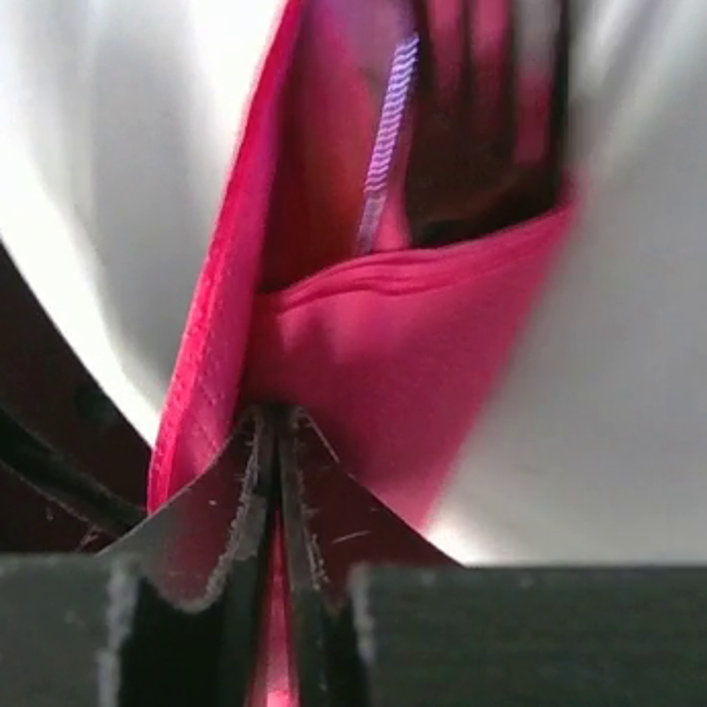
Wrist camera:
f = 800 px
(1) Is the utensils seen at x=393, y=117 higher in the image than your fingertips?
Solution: Yes
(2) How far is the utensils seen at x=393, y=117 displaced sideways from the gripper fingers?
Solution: Right: 1.6 cm
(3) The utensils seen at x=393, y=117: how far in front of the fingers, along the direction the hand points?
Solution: 0.6 cm
